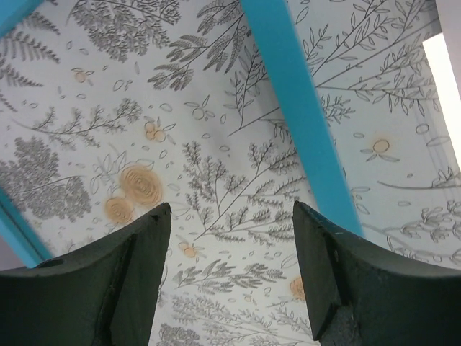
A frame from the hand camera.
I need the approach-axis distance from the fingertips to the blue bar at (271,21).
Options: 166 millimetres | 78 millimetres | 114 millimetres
78 millimetres
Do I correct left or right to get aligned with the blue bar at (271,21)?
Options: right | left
right
